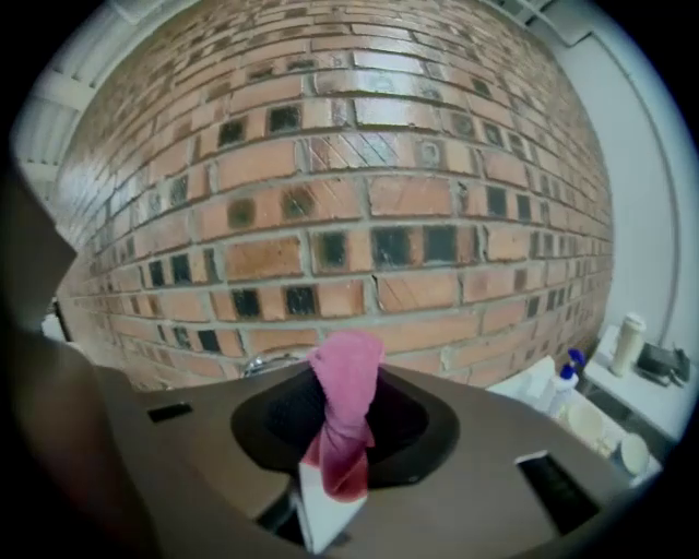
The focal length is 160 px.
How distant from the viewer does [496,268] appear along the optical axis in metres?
0.20

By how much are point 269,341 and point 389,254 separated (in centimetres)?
20.4

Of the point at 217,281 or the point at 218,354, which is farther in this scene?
the point at 218,354

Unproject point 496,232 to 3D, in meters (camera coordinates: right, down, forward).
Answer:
(0.221, -0.067, 0.194)

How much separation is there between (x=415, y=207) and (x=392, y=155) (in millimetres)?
72

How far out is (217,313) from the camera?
20.7cm

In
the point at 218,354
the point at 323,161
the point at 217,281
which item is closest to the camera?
the point at 323,161

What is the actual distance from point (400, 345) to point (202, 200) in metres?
0.35

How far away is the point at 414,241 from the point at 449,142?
0.511 ft

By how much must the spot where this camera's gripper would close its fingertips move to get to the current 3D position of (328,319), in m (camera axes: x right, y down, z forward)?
(-0.020, 0.003, 0.104)

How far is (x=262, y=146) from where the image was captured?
0.536 feet

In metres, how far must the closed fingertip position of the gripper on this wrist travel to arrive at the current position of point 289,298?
0.12

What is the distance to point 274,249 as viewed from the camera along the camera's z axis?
0.19 meters

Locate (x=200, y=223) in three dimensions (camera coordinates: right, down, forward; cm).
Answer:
(-20.8, -7.5, 17.9)

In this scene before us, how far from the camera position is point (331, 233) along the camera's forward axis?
18.9 cm

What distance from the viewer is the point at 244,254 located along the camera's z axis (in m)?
0.19

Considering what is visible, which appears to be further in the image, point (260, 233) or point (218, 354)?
point (218, 354)

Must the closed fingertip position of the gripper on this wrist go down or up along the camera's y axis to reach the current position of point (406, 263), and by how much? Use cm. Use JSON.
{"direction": "up", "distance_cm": 6.9}

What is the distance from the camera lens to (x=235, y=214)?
0.18 metres

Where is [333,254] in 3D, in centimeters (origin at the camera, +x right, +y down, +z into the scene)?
(-1.8, -2.6, 19.4)

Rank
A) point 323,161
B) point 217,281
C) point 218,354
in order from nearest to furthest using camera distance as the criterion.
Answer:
point 323,161 < point 217,281 < point 218,354

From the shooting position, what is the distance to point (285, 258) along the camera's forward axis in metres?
0.19

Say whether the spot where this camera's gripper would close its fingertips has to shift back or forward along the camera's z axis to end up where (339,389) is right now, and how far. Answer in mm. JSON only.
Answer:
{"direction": "back", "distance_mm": 25}

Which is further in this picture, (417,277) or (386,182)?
(417,277)

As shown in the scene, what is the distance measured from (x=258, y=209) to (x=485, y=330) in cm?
38.6

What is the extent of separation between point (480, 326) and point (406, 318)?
5.46 inches

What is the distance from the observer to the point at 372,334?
21.6 cm
